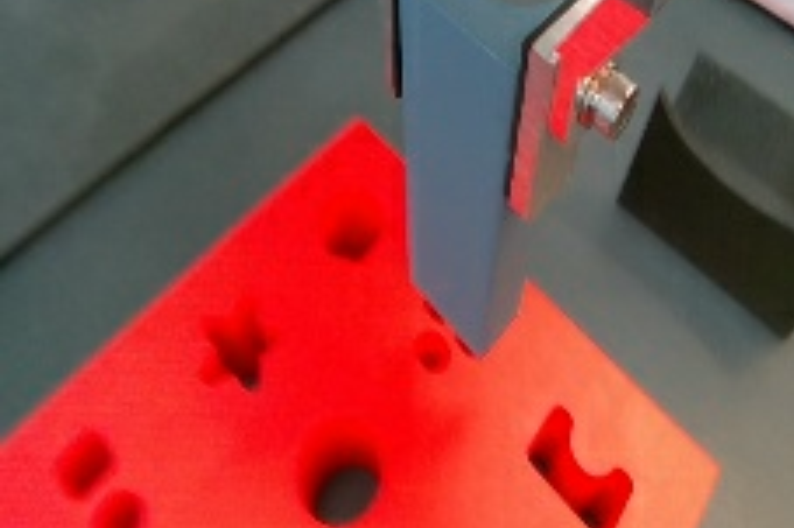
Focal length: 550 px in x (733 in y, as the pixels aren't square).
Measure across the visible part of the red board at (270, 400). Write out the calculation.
Actual size ~ 26.0 cm
Edge pixels: (50, 400), (648, 400)
Size in pixels = 648 - 50 = 598 px
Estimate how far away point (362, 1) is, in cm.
44.2
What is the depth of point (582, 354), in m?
0.256
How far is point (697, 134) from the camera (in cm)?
38.9
